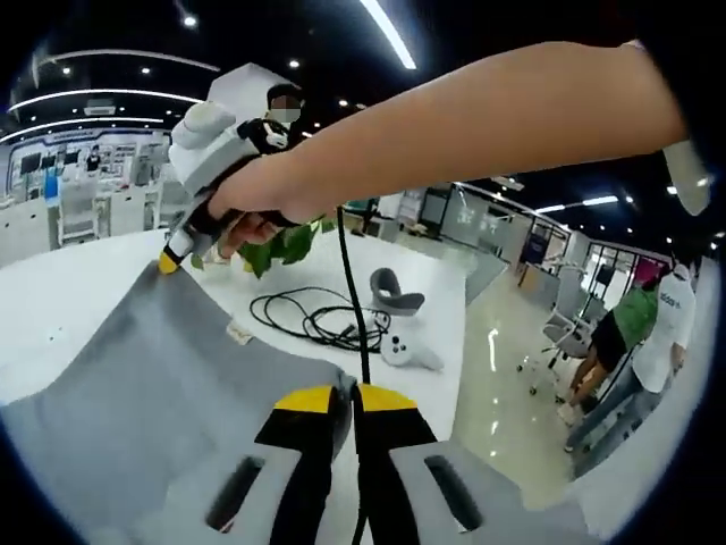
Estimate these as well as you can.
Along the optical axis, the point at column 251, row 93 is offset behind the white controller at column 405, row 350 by 1.85 m.
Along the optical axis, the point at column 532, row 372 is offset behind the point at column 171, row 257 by 1.65 m.
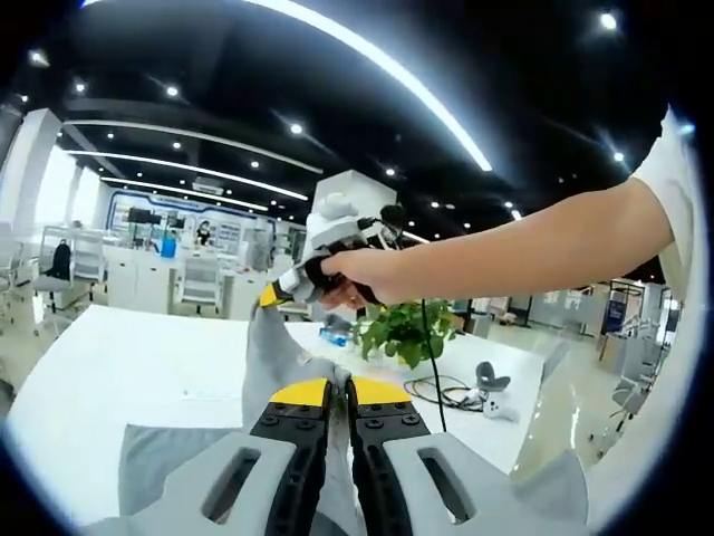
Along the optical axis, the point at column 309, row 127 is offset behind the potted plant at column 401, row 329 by 1.98 m.
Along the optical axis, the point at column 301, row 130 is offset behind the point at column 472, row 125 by 0.81 m.
